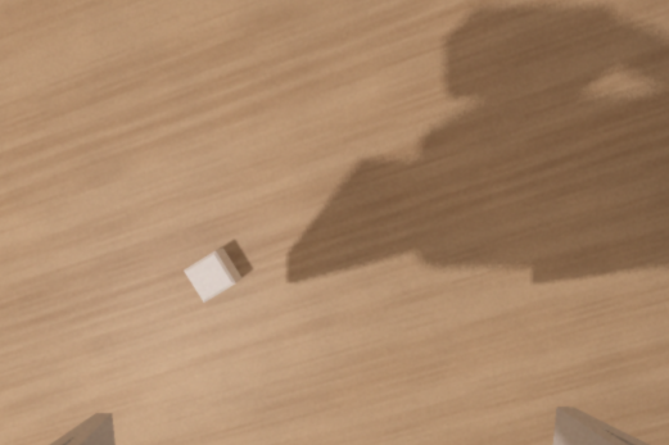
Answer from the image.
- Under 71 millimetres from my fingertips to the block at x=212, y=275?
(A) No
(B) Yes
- (A) No
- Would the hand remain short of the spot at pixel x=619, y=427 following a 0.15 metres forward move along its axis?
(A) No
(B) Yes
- (A) No
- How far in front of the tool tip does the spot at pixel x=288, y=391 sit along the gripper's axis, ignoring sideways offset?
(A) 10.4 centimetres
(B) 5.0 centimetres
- (A) 10.4 centimetres
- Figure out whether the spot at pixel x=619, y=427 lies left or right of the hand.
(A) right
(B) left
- (A) right
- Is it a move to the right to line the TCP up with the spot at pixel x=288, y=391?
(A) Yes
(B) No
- (B) No
